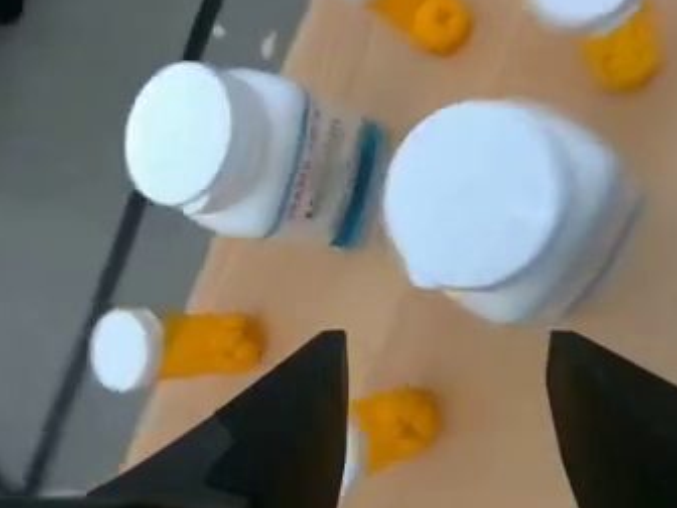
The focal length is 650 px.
> How far does the camera sit from the point at column 534, row 267 in millimeters?
About 121 mm.
> Can you measure the point at column 534, row 267 to the point at column 311, row 454 in millimeters?
About 62 mm.
> From this vantage point, how far off is the point at column 547, row 289 in millimeters?
About 131 mm.
> How far off is the point at column 33, row 442 from whoever took this picture in millimeters?
About 1880 mm.
